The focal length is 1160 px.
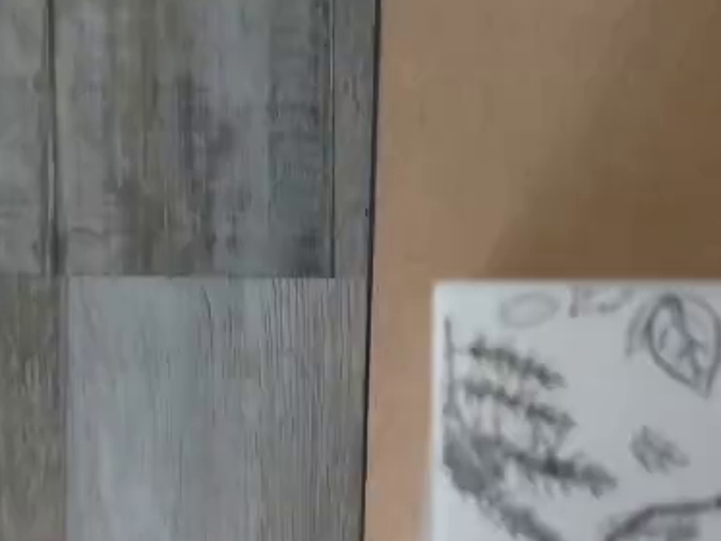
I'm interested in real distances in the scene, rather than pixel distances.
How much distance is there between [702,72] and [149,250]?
17.7 cm

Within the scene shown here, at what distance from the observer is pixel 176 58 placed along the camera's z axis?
373mm

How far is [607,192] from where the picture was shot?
0.287m

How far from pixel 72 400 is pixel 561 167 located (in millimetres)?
174

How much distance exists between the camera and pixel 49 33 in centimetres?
37.6

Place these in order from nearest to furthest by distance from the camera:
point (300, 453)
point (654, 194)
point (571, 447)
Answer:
point (571, 447), point (654, 194), point (300, 453)

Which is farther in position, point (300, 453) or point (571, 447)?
point (300, 453)

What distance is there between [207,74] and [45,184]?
61 mm

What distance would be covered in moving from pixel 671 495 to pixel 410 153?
19.5 centimetres

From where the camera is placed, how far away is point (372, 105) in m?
0.369

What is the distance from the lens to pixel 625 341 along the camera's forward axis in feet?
0.349

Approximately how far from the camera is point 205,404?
36.8cm

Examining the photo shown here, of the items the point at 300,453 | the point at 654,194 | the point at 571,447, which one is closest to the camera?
the point at 571,447

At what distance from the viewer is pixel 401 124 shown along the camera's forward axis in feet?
0.961

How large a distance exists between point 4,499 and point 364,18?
186 millimetres

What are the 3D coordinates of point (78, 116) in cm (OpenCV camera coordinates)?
(-8.7, -4.7, 37.4)

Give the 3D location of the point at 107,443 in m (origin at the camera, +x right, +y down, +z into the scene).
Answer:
(-0.078, 0.054, 0.369)

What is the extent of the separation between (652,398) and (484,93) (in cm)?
19.4

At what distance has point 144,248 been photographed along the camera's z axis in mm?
371

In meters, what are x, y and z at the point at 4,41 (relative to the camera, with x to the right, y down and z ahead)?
(-0.109, -0.070, 0.377)

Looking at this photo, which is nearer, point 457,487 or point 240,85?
point 457,487

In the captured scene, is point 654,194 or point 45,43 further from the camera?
point 45,43

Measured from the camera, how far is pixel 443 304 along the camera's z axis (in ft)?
0.362
